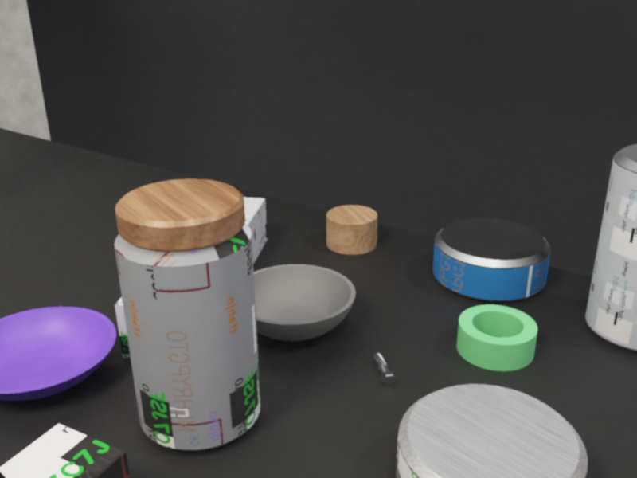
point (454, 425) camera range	13 in
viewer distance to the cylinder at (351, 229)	22 in
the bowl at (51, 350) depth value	17 in
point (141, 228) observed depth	12 in
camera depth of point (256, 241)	22 in
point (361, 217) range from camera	22 in
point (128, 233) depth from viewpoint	12 in
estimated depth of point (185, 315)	13 in
